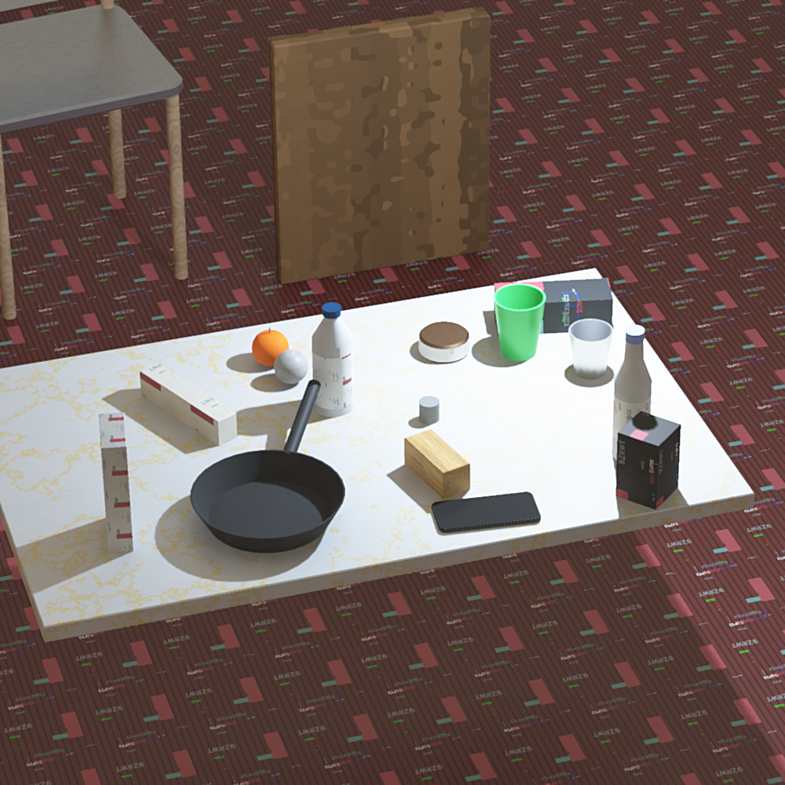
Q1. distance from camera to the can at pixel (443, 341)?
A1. 5.31 meters

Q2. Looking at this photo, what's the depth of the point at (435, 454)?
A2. 5.01 meters

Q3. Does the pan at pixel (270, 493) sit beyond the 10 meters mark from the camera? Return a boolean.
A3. false

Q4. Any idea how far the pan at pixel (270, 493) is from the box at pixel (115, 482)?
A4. 0.30 meters

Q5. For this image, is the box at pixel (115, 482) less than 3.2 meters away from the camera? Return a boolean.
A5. false

